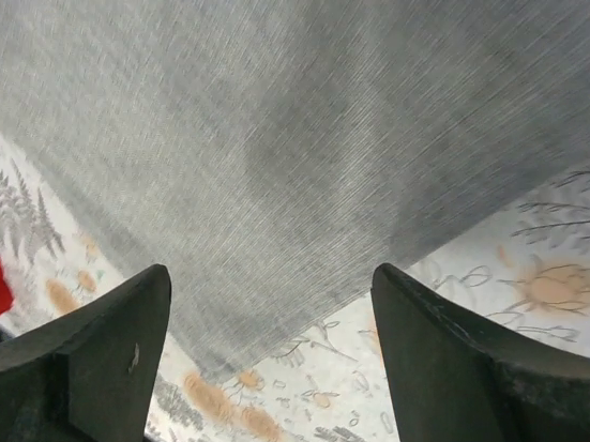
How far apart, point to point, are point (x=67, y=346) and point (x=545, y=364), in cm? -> About 7.7 centimeters apart.
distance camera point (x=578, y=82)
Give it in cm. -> Estimated at 11.9 centimeters.
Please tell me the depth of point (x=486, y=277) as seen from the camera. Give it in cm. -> I'd estimate 15.7 centimeters.
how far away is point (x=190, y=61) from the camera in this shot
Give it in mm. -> Close to 180 millimeters.
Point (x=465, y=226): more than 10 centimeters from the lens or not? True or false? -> true
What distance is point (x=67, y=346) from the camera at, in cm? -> Estimated at 8.0 centimeters.
